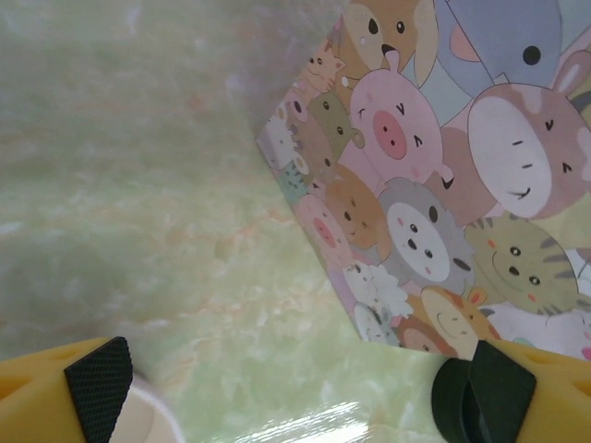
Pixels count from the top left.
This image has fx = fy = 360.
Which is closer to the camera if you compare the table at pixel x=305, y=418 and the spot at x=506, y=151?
the spot at x=506, y=151
